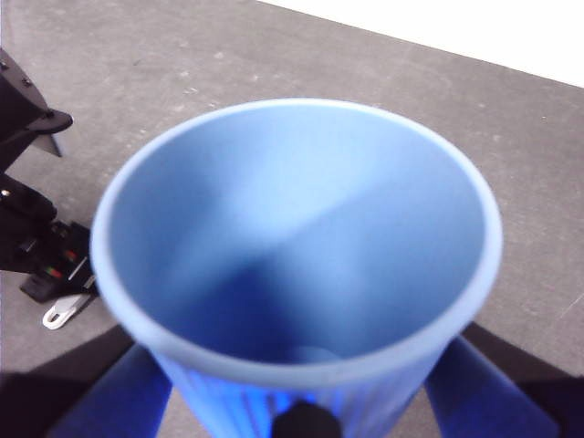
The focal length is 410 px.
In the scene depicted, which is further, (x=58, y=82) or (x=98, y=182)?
(x=58, y=82)

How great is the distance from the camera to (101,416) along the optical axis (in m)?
0.079

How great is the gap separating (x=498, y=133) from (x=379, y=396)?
1.873 feet

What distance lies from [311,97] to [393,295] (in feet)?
1.658

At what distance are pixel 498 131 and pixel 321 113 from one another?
0.531 m

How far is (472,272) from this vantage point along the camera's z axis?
0.071m

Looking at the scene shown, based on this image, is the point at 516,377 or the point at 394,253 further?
the point at 394,253

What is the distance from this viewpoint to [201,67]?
0.613 metres

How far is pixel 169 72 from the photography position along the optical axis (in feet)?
1.964

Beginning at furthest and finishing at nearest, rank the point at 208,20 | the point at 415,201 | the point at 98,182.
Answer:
the point at 208,20
the point at 98,182
the point at 415,201

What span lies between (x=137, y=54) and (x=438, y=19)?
18.41 inches

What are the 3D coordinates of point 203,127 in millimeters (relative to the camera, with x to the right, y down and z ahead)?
(-24, -22, 102)

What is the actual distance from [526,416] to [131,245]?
82 mm

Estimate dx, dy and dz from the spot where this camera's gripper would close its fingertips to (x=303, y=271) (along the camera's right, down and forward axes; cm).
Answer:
(0.2, -0.8, 0.5)

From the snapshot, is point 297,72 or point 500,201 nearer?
point 500,201

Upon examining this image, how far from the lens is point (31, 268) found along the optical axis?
33.0cm

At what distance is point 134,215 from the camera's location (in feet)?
0.287

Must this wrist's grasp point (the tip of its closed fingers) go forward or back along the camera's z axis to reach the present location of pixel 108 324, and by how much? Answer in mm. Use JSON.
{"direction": "forward", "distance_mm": 224}

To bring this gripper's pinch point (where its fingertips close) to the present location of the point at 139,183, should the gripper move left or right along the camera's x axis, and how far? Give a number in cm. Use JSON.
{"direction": "left", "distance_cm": 3.4}

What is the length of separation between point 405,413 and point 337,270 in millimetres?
247

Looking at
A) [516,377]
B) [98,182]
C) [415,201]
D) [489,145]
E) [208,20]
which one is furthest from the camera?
[208,20]

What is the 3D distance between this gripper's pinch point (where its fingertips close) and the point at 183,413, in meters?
0.238

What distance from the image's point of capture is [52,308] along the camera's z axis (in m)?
0.355

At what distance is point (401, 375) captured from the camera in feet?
0.204

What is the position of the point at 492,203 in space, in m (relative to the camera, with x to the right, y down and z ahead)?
(0.036, -0.003, 0.077)

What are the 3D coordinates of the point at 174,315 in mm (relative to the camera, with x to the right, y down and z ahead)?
(-33, 26, 109)

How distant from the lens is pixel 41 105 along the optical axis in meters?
0.267
